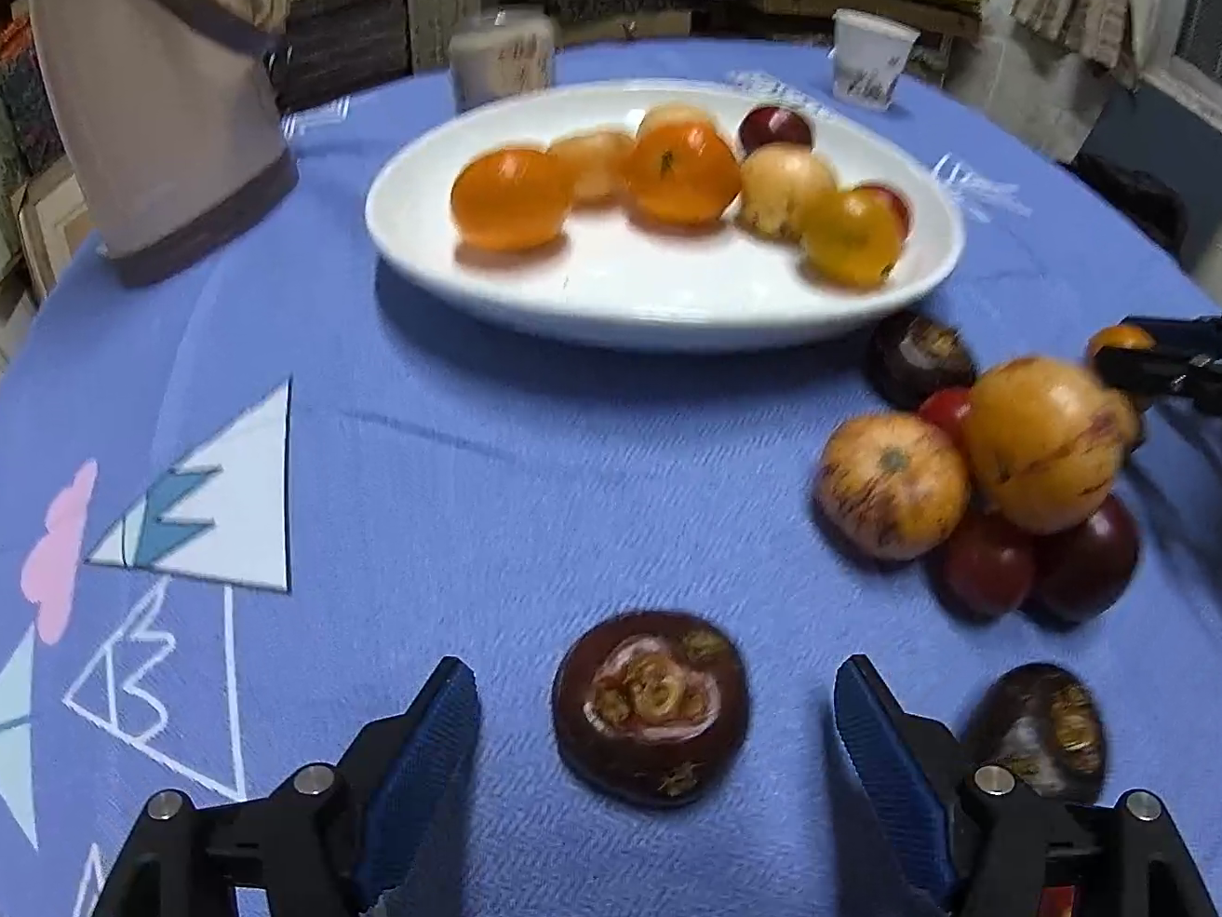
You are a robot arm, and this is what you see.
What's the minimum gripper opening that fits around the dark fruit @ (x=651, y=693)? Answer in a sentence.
I'd estimate 39 mm.

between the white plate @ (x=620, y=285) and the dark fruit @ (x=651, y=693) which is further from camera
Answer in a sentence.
The white plate is more distant.

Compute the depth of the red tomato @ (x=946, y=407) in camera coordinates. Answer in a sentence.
I'd estimate 148 mm.

